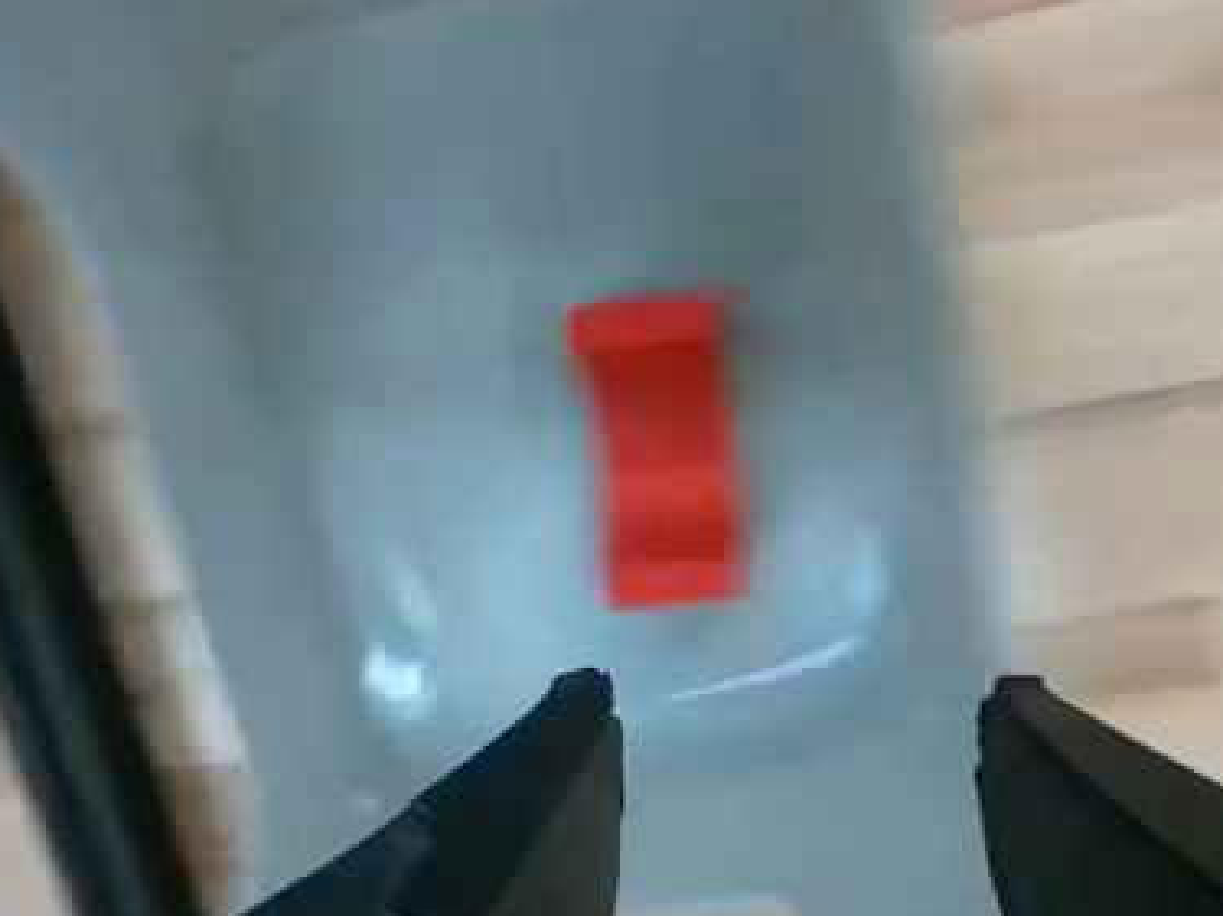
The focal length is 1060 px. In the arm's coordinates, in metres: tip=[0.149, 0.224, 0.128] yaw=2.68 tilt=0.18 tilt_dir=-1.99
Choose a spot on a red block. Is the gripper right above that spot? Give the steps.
Red block: at (663, 454)
Going straight down, the gripper lands at: (759, 520)
Error right in the picture ≈ -0.021 m
Error up in the picture ≈ 0.015 m
Picture right, in the arm's axes = (cos(yaw), sin(yaw)) = (cos(2.68), sin(2.68)) = (-0.895, 0.445)
Picture up, in the arm's axes = (-sin(yaw), cos(yaw)) = (-0.445, -0.895)
Move = error right × picture right + error up × picture up = -0.021 × (-0.895, 0.445) + 0.015 × (-0.445, -0.895) = (0.012, -0.023) m
Target = tip + move = (0.149, 0.224) + (0.012, -0.023) = (0.161, 0.201) m
Length of the move = √(0.012² + (-0.023)²) = 0.026 m
Lined up (within 0.02 m)? 0.026 ≥ 0.02, so no
